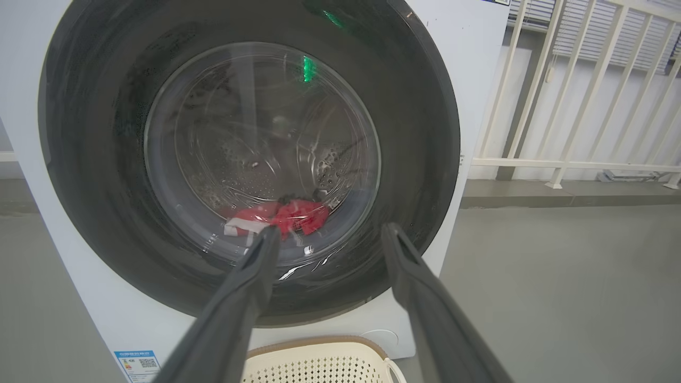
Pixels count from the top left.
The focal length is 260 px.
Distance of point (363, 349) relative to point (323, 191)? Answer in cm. The distance is about 31.3 cm.
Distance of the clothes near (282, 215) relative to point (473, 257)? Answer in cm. The distance is about 84.3 cm.
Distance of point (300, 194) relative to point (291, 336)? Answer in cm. The distance is about 27.0 cm.
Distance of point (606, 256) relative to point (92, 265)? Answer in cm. The distance is about 163.3 cm.
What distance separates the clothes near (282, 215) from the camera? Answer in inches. Close to 18.3 in.
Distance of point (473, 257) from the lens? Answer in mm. 1006 mm.
